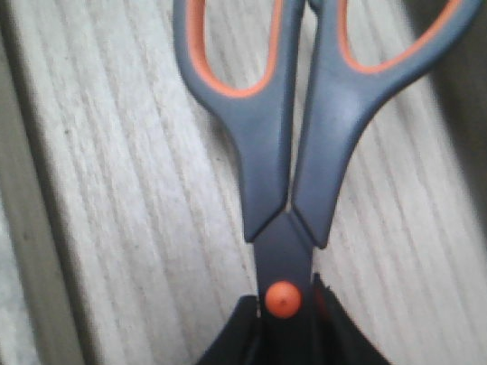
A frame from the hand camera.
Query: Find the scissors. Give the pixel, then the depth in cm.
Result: column 267, row 149, 10.0 cm
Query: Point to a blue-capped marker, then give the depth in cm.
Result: not in the image
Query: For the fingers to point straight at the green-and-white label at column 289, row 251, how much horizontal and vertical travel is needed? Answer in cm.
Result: not visible
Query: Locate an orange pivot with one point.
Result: column 284, row 299
